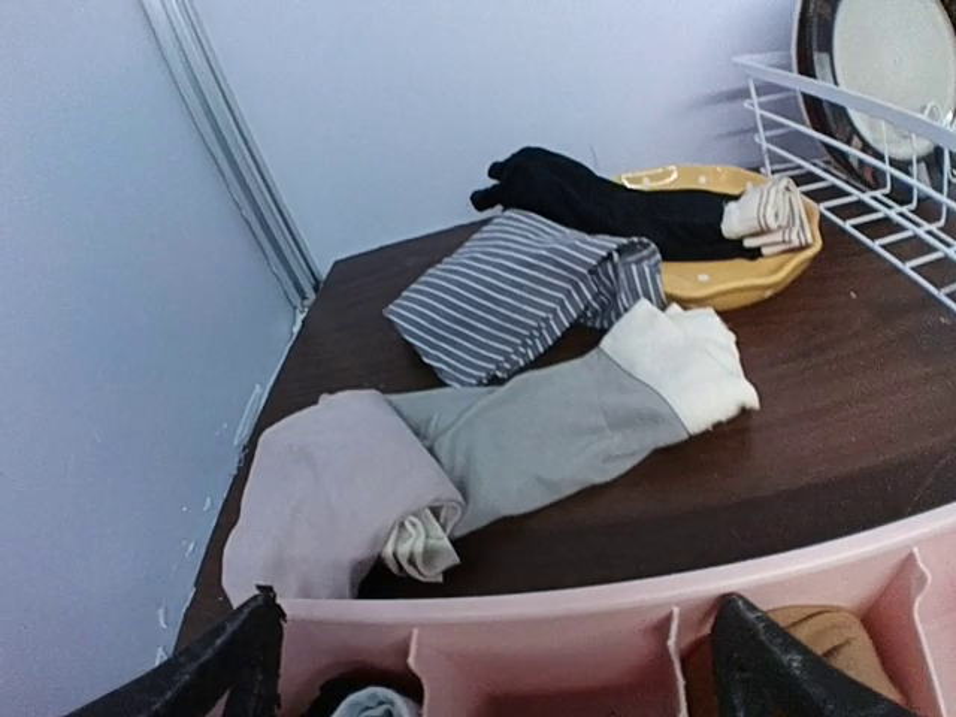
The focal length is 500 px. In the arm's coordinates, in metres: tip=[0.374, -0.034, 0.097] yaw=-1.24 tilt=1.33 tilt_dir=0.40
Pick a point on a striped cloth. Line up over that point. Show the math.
Striped cloth: pixel (529, 277)
Spot straight below the gripper: (562, 706)
Offset right in the image ≈ 0.007 m, ignoring height (the point only appears left of the landing spot because of the viewpoint)
Offset up in the image ≈ 0.211 m
Image right, in the arm's axes = (cos(yaw), sin(yaw)) = (cos(-1.24), sin(-1.24)) = (0.325, -0.946)
Image up, in the arm's axes = (-sin(yaw), cos(yaw)) = (0.946, 0.325)
Move = offset right * image right + offset up * image up = 0.007 * (0.325, -0.946) + 0.211 * (0.946, 0.325) = (0.202, 0.062) m
Target = tip + move = (0.374, -0.034) + (0.202, 0.062) = (0.576, 0.028) m
Distance to move = sqrt(0.202^2 + 0.062^2) = 0.211 m
Already lined up (within 0.02 m)? 0.211 >= 0.02, so no
